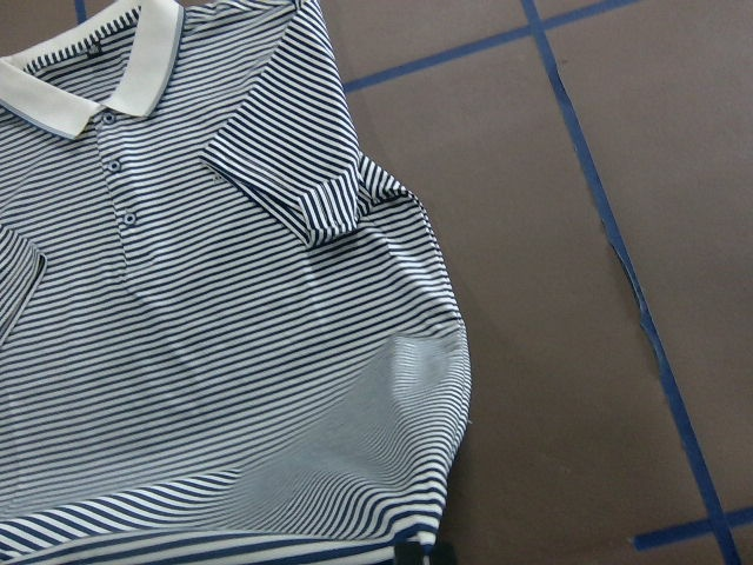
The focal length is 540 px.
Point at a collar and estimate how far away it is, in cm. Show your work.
Pixel: (61, 112)
Edge pixels: (17, 115), (180, 34)
Apparent size = √((180 − 17)² + (115 − 34)²) = 182 px
True size ≈ 17.1 cm
Depth = focal length × true size ÷ apparent size = 540 × 17.1 ÷ 182 = 50.7 cm
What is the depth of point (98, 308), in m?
0.442
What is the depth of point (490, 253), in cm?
42.7
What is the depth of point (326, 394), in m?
0.399
